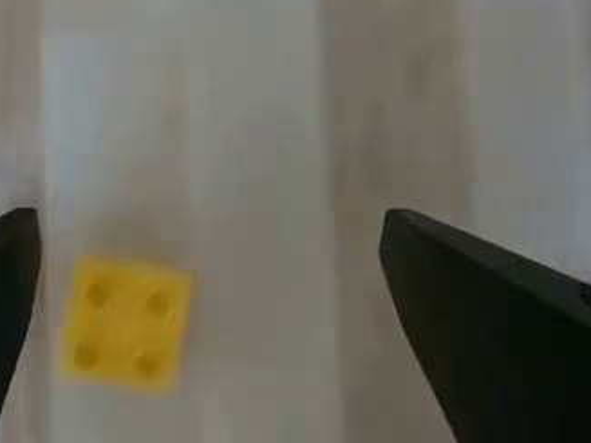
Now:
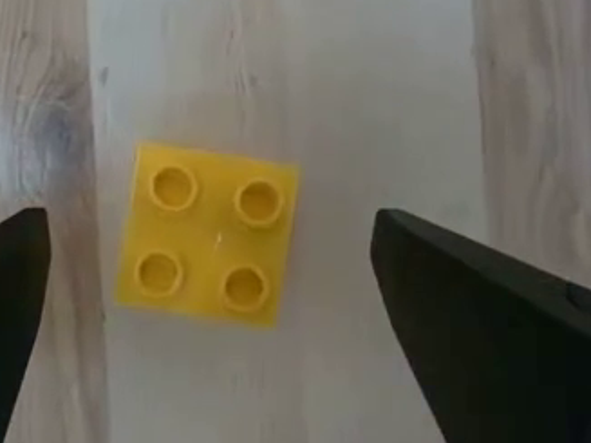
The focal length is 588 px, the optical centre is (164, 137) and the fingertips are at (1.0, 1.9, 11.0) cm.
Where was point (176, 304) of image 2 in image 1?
[102, 377]
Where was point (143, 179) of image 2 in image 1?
[80, 289]
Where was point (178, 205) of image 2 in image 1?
[103, 307]
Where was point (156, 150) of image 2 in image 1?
[90, 266]
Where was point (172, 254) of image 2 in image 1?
[98, 342]
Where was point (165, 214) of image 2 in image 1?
[94, 314]
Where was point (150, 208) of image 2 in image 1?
[84, 310]
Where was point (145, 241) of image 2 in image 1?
[79, 333]
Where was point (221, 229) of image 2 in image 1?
[133, 325]
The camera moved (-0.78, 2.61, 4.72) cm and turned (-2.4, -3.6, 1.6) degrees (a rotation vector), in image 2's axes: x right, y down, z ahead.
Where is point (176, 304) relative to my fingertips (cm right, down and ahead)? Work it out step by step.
In image 1: (102, 377)
Lens distortion: small
Corrected for the turn = (102, 377) rotated by (2.4, 3.6, -1.6) degrees = (146, 349)
Parallax in y = 349 - 304 = 45 px
Pixels from centre = 349 - 137 = 212 px
Depth = (focal length · move down - pixels from centre · move ahead) / parallax = (588 · 2.61 - 212 · 4.72) / 45 = (1534.68 - 1000.64) / 45 = 534.04 / 45 = 11.9 cm
Right of the camera = (x - centre x) · depth / focal length = (176 - 164) · 11.9 / 588 = 0.2 cm
Down from the camera = (y - centre y) · depth / focal length = (304 - 137) · 11.9 / 588 = 3.4 cm
From the fingertips = (right, down, depth) - fingertips = (0.2, 3.4, 11.9) - (1.0, 1.9, 11.0) = (-0.8, 1.5, 0.9) cm
Between the fingers? maybe
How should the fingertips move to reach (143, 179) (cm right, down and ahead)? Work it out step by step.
In image 1: (80, 289)
Lens distortion: small
Corrected for the turn = (80, 289) rotated by (2.4, 3.6, -1.6) degrees = (122, 264)
Parallax in y = 264 - 179 = 85 px
Pixels from centre = 264 - 137 = 127 px
Depth = (focal length · move down - pixels from centre · move ahead) / parallax = (588 · 2.61 - 127 · 4.72) / 85 = (1534.68 - 599.44) / 85 = 935.24 / 85 = 11.0 cm
Right of the camera = (x - centre x) · depth / focal length = (143 - 164) · 11.0 / 588 = -0.4 cm
Down from the camera = (y - centre y) · depth / focal length = (179 - 137) · 11.0 / 588 = 0.8 cm
From the fingertips = (right, down, depth) - fingertips = (-0.4, 0.8, 11.0) - (1.0, 1.9, 11.0) = (-1.4, -1.1, 0.0) cm
Between the fingers? maybe
